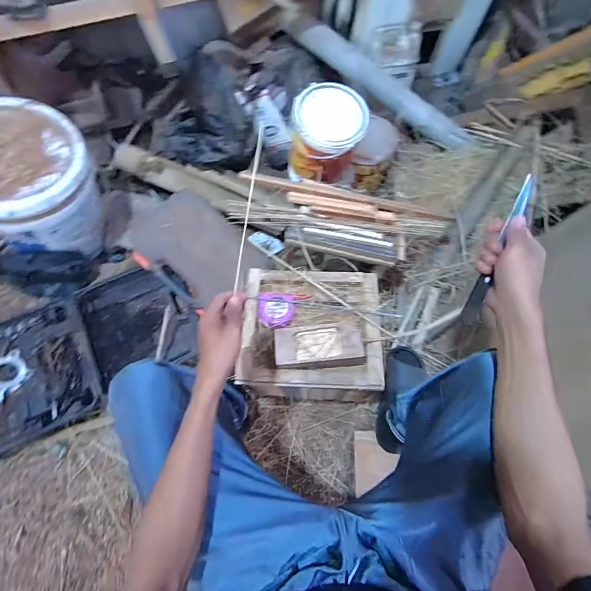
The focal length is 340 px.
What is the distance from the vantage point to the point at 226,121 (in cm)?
116.8

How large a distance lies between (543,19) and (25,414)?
2.200 meters

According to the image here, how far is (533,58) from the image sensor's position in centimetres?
118.8

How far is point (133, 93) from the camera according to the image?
4.000ft

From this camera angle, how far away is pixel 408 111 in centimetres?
111.7

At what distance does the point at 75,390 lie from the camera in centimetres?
85.4

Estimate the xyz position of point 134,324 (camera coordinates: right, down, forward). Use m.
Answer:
(-0.448, 0.080, 0.945)

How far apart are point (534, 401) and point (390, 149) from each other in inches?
33.68

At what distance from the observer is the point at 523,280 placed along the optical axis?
392 mm

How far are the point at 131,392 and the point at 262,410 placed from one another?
49.2cm

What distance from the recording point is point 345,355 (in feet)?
2.174

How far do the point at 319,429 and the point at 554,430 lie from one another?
604 mm

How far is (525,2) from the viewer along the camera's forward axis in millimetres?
1357

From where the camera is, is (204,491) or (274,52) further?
(274,52)

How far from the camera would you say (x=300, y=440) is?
869 millimetres

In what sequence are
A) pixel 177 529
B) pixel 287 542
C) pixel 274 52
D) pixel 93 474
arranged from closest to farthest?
pixel 177 529, pixel 287 542, pixel 93 474, pixel 274 52

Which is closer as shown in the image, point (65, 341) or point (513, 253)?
point (513, 253)

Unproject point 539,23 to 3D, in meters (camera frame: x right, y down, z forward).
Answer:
(0.976, -1.088, 1.359)

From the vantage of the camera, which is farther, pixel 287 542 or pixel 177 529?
pixel 287 542

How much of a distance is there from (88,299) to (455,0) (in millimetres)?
1507

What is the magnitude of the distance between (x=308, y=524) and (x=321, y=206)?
0.615 meters

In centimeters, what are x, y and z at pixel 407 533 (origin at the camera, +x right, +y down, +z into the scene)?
(14.4, 30.7, 43.8)

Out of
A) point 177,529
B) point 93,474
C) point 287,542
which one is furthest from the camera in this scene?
point 93,474
